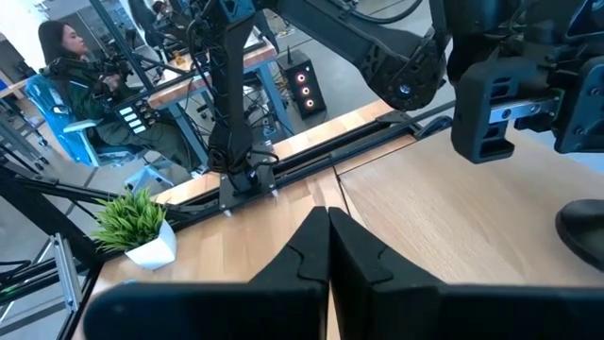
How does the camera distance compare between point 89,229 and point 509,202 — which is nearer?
point 509,202

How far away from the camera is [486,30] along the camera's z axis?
9.85 inches

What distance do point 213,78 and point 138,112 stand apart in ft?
5.298

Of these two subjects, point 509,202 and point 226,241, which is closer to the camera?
point 509,202

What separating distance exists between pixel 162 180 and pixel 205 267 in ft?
7.585

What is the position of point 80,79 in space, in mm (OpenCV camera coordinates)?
(-1259, -501, 1741)

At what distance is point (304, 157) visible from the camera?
0.680 meters

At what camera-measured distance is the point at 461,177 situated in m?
0.312

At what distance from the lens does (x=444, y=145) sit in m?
0.357

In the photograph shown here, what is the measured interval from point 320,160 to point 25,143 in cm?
504.5

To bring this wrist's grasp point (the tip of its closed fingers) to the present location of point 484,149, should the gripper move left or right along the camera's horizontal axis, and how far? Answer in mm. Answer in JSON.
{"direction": "right", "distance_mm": 111}

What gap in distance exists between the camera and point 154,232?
54.0 cm

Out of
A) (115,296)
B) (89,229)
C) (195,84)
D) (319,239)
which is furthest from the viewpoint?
(195,84)

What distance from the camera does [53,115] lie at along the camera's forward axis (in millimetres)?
2135

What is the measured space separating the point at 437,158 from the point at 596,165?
0.433 feet

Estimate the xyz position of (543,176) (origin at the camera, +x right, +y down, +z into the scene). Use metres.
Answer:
(0.223, 0.008, 0.280)

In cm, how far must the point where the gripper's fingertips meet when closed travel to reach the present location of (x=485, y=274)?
18.6

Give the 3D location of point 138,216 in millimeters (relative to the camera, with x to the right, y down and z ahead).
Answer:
(-278, 84, 523)

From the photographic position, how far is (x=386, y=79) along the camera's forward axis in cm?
32.1

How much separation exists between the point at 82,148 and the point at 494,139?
8.843 feet

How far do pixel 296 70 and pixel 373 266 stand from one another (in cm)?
258.8

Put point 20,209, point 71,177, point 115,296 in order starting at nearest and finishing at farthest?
point 115,296 → point 20,209 → point 71,177

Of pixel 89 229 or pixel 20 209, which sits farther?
pixel 89 229

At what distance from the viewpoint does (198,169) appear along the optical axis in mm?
2456

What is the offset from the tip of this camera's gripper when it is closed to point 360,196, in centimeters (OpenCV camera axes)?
(5.6, 1.4, 22.8)

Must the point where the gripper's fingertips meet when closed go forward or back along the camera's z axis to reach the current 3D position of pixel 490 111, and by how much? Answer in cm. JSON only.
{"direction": "forward", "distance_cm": 7.5}

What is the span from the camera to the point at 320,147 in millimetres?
684
